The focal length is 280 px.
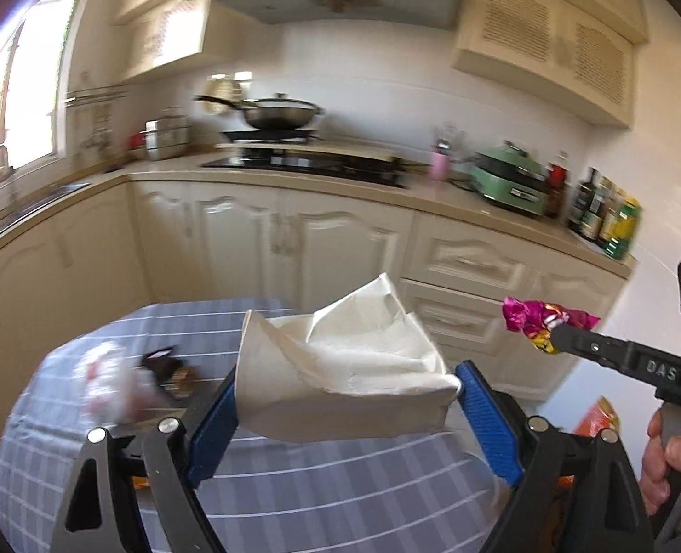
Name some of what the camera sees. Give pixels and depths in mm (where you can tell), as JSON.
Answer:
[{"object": "crinkly plastic bag", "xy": [106, 383]}, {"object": "desk", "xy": [327, 498], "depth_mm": 184}, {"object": "dark wrapper", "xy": [163, 364], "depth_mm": 265}]

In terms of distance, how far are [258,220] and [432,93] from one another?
0.931 meters

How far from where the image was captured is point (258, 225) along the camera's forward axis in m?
0.912

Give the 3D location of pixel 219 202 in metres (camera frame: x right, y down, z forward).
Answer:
(-0.424, -0.261, 0.907)

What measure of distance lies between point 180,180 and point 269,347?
1067mm

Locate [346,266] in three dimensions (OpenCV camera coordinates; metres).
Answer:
(0.019, -0.031, 0.901)

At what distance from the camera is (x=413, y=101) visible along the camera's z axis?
3.481 feet

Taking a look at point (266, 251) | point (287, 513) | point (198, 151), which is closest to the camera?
point (287, 513)

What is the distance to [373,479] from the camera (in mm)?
200

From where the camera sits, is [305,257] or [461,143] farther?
[461,143]

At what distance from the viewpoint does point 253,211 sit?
2.923 ft

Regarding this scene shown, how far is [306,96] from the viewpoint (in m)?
1.166

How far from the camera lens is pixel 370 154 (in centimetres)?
83.3

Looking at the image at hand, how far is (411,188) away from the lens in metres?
0.827

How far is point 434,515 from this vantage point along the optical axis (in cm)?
16.7

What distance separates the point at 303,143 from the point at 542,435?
1.079 metres

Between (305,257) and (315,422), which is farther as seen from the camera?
(305,257)

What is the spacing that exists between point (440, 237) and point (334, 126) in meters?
0.808
